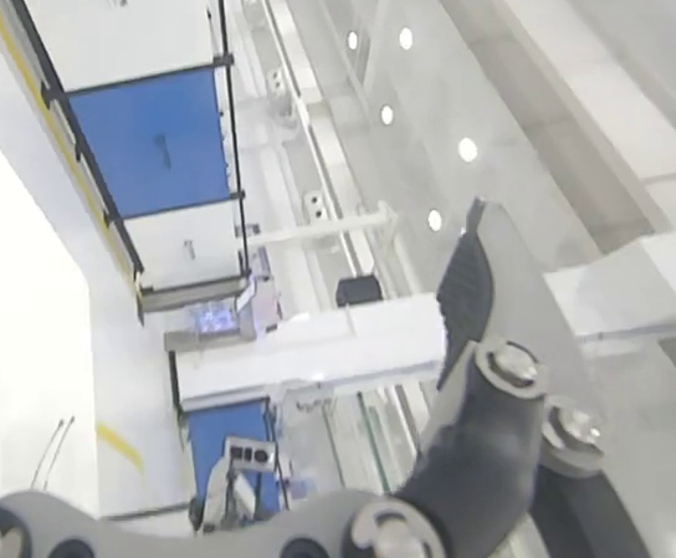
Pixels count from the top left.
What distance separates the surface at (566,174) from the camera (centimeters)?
358.4 centimeters
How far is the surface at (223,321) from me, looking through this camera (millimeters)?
3951 millimeters
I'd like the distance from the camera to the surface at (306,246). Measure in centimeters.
505.3 centimeters
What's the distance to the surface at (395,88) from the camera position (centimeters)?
483.8 centimeters
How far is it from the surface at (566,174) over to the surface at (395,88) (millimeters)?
1732 millimeters
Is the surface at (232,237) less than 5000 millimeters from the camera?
yes
